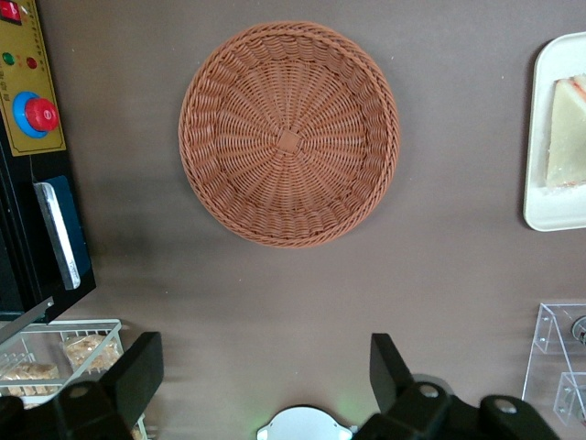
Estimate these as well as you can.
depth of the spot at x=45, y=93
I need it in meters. Somewhere near 0.488 metres.
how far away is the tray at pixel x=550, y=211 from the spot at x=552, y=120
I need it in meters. 0.133 metres
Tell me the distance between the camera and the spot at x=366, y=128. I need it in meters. It's 0.498 metres away.
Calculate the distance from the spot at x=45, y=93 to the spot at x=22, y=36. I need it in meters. It comes to 0.069 metres.
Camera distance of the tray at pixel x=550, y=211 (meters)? Its depth is about 0.527 metres.
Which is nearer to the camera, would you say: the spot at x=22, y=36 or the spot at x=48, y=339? It looks like the spot at x=22, y=36 is nearer.
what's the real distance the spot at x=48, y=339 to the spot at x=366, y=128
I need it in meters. I get 0.697 metres.
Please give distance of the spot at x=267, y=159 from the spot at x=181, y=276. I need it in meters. 0.260 metres or so.
